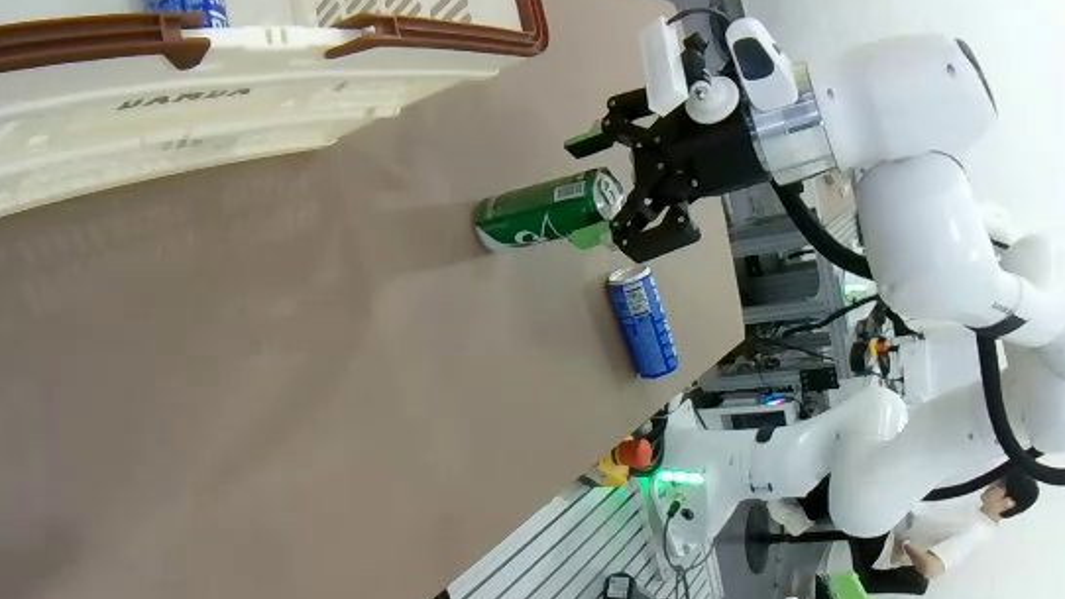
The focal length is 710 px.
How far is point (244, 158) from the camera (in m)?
0.412
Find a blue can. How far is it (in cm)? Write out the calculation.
Position in the image: (631, 287)
Opposite edges: (626, 269), (660, 376)
Size in the image = sqrt((660 - 626)^2 + (376 - 269)^2) = 112 px
Physical size: about 13.4 cm
Depth = focal length * physical size / size in the image = 710 * 13.4 / 112 = 84.9 cm
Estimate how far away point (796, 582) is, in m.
4.265
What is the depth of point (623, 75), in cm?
90.4
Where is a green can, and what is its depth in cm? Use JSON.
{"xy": [570, 209], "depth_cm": 57.6}
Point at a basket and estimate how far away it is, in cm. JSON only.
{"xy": [69, 107], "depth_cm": 19.4}
